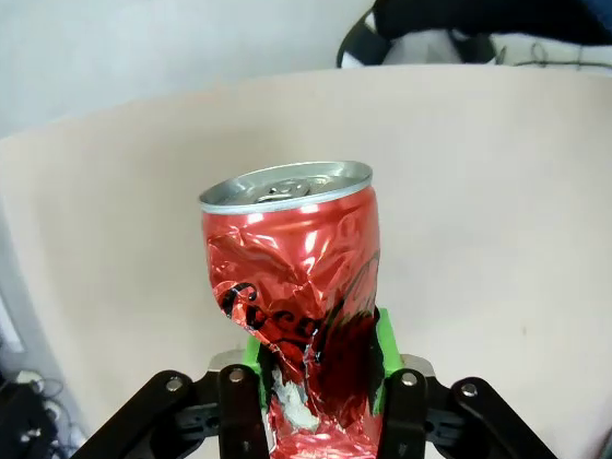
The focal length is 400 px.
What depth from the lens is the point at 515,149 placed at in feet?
0.66

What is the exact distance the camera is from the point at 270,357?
0.12 m

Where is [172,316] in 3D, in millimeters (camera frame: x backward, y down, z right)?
(-221, 51, -79)

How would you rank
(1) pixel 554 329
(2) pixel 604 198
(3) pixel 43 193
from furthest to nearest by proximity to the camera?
(1) pixel 554 329 > (2) pixel 604 198 > (3) pixel 43 193

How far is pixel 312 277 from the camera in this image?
108 mm

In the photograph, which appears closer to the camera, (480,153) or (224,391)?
(224,391)

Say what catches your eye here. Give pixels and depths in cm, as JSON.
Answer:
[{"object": "crushed red can", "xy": [296, 297], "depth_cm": 11.0}]

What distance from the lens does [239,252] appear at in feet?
0.36

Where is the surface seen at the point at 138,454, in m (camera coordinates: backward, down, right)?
(-0.083, 0.057, -0.042)

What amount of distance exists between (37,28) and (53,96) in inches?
8.96

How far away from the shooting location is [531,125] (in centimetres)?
19.7

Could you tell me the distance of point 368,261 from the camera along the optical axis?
12.2 centimetres

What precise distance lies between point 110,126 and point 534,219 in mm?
248

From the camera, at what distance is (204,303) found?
0.22m

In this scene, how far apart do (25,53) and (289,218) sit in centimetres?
125.0

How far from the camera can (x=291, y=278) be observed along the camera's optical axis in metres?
0.11

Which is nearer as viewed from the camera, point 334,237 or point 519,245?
point 334,237

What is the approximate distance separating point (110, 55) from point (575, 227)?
1.10 meters
